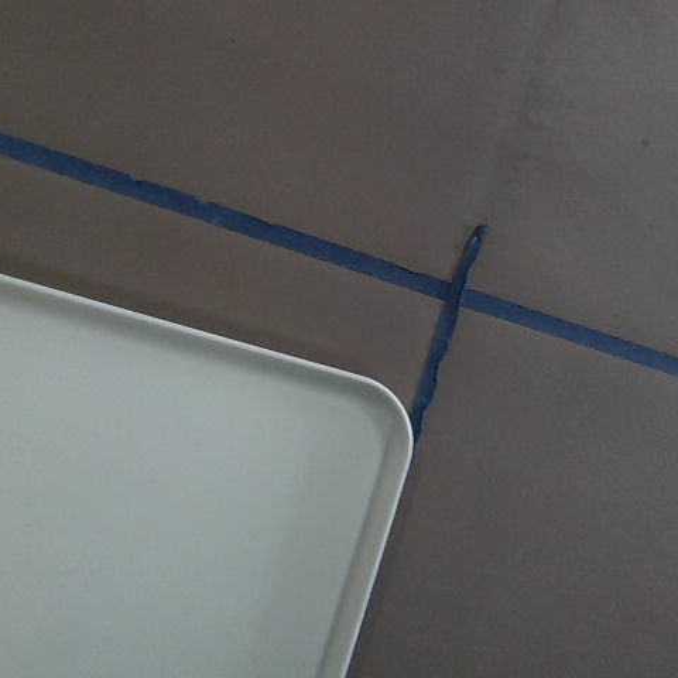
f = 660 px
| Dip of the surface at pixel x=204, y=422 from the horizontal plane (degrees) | 0 |
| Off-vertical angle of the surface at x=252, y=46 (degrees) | 90 |
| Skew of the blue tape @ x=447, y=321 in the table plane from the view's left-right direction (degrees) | 72 |
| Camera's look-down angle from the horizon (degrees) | 81 |
